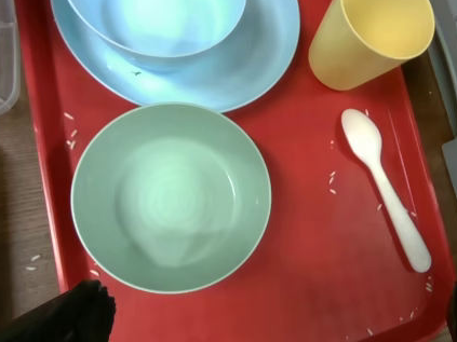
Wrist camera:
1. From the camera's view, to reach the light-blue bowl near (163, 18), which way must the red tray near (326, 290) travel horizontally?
Left.
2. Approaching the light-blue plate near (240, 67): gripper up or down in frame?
Up.
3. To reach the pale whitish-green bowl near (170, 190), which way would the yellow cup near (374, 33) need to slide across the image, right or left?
Left.
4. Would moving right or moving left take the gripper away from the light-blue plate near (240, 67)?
Right.
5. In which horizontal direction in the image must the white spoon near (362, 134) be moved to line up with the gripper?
Left.
